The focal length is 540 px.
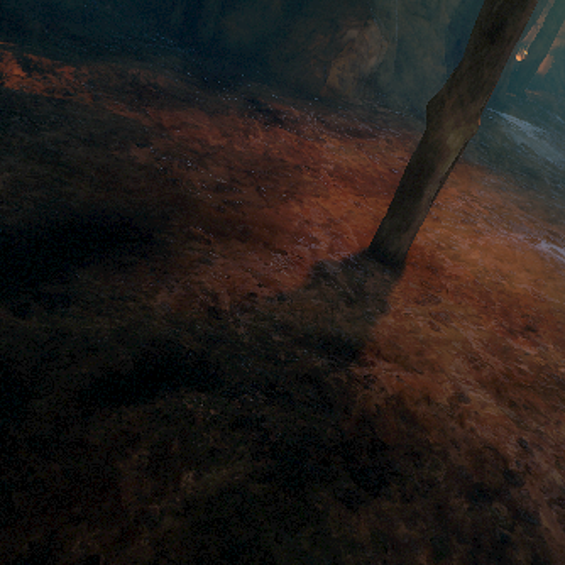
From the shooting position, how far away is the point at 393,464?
9.60ft

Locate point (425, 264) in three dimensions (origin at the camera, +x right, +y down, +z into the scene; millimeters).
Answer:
(1418, -154, 5358)

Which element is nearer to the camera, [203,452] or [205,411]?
[203,452]

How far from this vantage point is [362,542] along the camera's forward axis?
8.00 ft

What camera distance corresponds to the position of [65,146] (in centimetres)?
485

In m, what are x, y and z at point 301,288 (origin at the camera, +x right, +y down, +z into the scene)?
(0.16, 0.06, 4.34)

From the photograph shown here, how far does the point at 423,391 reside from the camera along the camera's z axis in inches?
142

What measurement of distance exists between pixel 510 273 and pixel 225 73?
17.0ft

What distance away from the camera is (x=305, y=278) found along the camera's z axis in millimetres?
4487

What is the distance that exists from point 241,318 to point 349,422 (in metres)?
1.09

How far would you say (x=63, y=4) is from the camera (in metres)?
8.11

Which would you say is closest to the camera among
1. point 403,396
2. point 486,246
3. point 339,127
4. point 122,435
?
point 122,435

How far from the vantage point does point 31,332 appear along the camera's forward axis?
305 cm

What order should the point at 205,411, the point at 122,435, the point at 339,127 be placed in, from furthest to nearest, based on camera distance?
the point at 339,127 → the point at 205,411 → the point at 122,435

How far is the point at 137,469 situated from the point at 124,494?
0.15 meters

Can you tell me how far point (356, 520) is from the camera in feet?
8.29

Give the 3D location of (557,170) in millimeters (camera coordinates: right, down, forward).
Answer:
(5227, -2092, 10367)

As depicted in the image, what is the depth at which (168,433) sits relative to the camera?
2573 mm

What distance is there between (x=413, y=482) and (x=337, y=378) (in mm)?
824

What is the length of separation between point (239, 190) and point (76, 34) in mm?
3650

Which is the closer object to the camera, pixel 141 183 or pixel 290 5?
pixel 141 183

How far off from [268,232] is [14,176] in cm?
204

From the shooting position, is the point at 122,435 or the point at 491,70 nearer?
the point at 122,435
